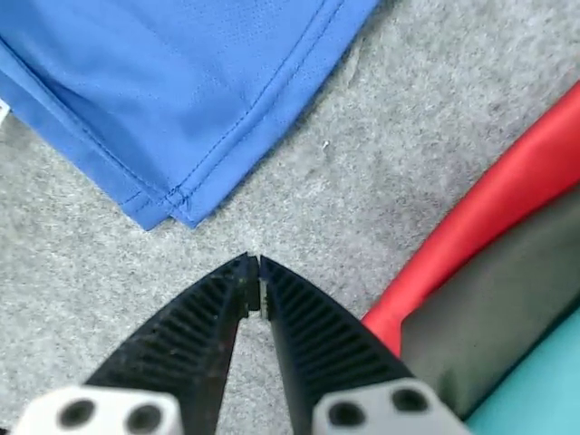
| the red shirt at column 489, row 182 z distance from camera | 16.7 centimetres |
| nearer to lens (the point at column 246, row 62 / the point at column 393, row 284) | the point at column 246, row 62 |
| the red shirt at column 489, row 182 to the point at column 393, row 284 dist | 5.9 centimetres |
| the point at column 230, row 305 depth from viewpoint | 11.0 centimetres |
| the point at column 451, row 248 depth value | 17.3 centimetres |
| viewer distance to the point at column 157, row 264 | 19.8 centimetres |
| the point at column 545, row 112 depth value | 16.4 centimetres |
